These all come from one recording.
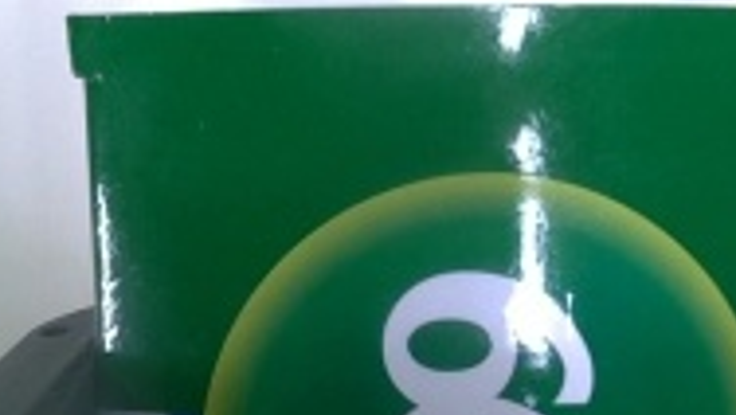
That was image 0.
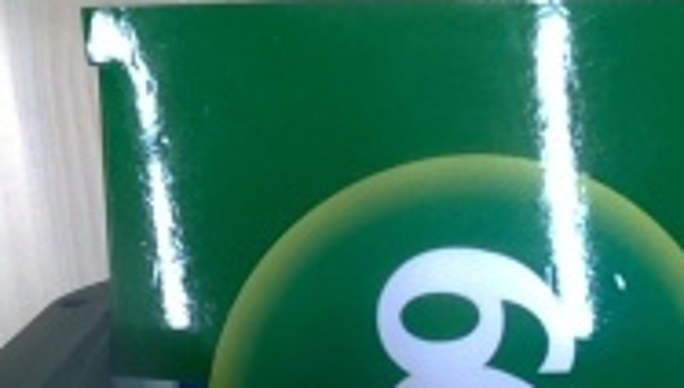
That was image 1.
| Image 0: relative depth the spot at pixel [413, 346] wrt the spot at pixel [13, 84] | -16cm |
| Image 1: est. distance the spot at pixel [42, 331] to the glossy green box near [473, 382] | 4cm |
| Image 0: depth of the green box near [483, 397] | 8cm |
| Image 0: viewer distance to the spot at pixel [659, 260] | 8cm |
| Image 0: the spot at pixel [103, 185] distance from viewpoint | 8cm |
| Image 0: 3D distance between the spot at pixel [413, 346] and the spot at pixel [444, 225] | 1cm |
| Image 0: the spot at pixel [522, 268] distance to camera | 8cm |
